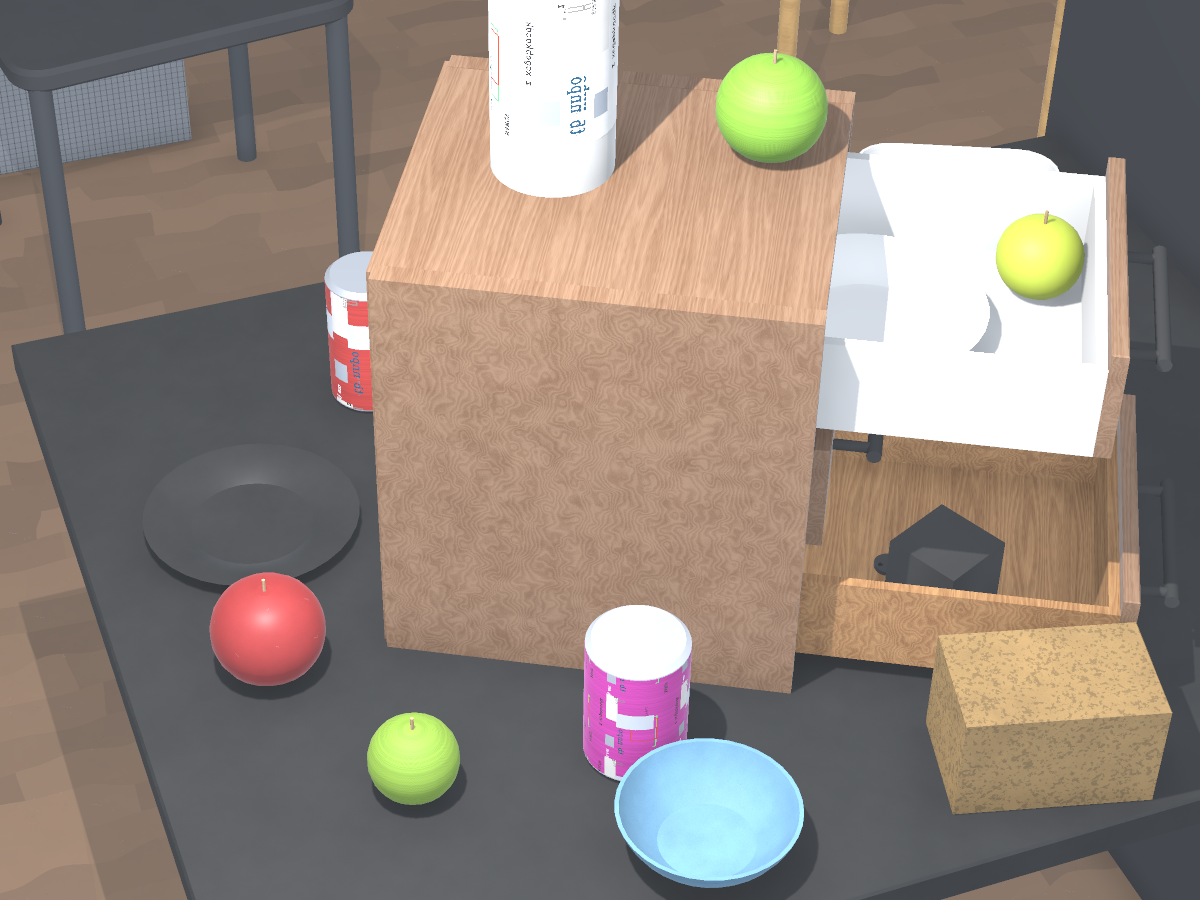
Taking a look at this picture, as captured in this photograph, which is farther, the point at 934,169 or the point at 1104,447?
the point at 934,169

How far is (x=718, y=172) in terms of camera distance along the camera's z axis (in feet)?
5.802

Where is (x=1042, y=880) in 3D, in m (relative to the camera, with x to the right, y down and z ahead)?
(0.462, 0.449, 2.630)

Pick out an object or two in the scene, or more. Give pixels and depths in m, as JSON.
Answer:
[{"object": "box", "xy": [1046, 717], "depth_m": 1.711}, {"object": "bowl", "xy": [709, 812], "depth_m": 1.753}]

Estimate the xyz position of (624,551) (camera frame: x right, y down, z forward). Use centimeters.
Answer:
(1.7, 7.2, 178.4)

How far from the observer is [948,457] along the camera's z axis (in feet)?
6.603

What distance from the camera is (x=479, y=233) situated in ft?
5.597

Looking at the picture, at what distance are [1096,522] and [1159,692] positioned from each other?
0.810ft

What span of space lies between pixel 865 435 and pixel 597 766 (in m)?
0.393

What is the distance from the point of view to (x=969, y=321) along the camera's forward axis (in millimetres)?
1785

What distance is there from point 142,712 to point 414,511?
25.0 centimetres

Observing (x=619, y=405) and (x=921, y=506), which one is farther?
(x=921, y=506)

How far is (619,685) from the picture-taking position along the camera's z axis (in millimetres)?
1714

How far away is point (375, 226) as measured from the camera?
352.2 cm

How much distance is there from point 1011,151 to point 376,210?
1387 millimetres

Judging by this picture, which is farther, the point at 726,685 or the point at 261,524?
the point at 261,524

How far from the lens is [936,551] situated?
185.2cm

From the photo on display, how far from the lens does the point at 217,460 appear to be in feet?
6.629
